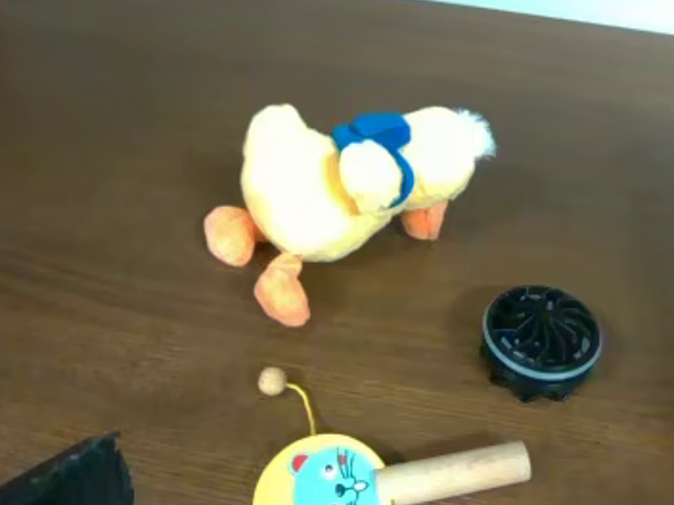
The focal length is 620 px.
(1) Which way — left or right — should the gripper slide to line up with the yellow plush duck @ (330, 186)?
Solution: left
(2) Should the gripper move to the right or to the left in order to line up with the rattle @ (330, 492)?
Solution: left
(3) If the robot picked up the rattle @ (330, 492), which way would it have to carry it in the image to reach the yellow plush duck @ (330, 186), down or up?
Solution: up
